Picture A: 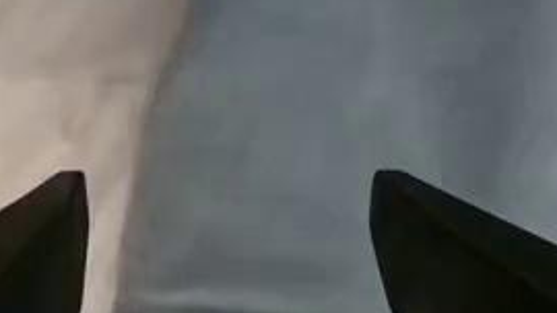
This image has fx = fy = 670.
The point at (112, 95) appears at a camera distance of 16 centimetres.
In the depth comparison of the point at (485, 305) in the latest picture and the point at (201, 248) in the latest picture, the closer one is the point at (485, 305) in the latest picture.
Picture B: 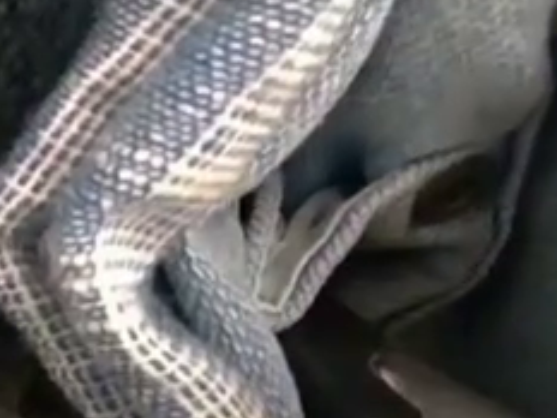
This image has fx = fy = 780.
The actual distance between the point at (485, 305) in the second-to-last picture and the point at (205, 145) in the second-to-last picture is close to 10 centimetres.
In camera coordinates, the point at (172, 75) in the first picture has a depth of 16 centimetres.
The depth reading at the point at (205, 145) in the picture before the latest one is 17 centimetres.
